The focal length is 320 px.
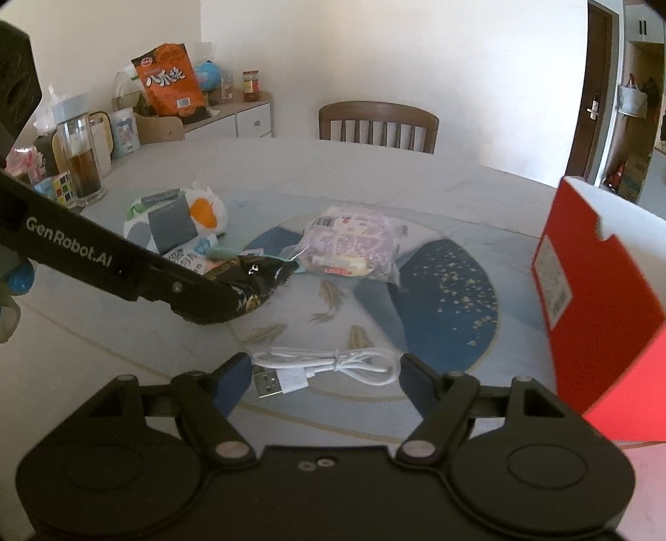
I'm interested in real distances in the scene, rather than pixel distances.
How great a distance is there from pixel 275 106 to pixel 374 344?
1.291 meters

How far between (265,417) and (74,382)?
0.509 ft

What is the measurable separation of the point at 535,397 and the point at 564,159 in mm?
1416

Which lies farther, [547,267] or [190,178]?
[190,178]

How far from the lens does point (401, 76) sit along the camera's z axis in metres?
1.036

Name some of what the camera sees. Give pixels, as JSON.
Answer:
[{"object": "coiled white USB cable", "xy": [321, 369]}]

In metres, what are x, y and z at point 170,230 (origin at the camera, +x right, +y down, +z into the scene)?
(-0.163, -0.042, 0.286)

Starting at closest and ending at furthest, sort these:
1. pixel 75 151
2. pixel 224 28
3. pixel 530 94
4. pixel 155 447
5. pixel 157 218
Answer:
pixel 155 447 → pixel 157 218 → pixel 75 151 → pixel 530 94 → pixel 224 28

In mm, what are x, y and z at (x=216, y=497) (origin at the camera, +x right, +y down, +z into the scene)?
(-20, 38, 40)

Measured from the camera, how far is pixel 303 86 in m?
1.146

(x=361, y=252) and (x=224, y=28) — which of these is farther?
(x=224, y=28)

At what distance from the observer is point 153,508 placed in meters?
0.034

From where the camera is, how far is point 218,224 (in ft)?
1.033

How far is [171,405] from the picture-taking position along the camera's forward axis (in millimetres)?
75

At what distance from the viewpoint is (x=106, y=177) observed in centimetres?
54.3

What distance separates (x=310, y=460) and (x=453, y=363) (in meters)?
0.177

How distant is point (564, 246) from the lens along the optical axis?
0.725 feet

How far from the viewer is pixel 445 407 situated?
0.072 meters
